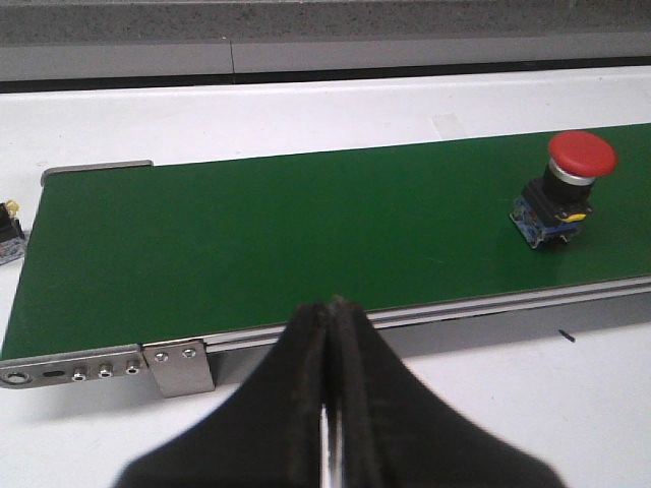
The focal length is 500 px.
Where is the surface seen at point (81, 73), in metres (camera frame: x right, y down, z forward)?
(-0.265, -0.160, 0.545)

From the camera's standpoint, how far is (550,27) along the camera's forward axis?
1.875 feet

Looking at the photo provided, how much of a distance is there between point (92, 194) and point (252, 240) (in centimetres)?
12.3

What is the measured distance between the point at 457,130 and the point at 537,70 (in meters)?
0.174

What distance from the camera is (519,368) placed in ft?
1.185

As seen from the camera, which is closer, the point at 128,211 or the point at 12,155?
the point at 128,211

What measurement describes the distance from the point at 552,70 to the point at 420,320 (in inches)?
17.95

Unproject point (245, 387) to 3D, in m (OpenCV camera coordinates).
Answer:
(-0.013, 0.026, 0.079)

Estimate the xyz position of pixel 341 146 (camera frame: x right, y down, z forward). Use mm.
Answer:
(15, -77, 513)

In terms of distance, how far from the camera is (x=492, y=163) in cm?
40.1

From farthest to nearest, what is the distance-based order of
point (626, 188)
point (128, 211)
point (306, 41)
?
point (306, 41) → point (626, 188) → point (128, 211)

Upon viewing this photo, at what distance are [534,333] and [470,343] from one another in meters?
0.051

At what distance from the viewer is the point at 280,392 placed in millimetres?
77

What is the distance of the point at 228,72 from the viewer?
22.48 inches

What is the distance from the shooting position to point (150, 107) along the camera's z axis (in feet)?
1.759

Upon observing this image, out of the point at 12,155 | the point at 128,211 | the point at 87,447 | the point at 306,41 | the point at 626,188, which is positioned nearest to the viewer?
the point at 87,447

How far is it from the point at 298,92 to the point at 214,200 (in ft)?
0.836

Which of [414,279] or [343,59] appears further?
[343,59]

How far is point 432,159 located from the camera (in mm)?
401

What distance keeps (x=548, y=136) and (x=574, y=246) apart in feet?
0.403

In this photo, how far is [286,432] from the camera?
0.067 meters

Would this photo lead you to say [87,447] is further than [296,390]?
Yes

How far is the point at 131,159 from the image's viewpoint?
0.483m
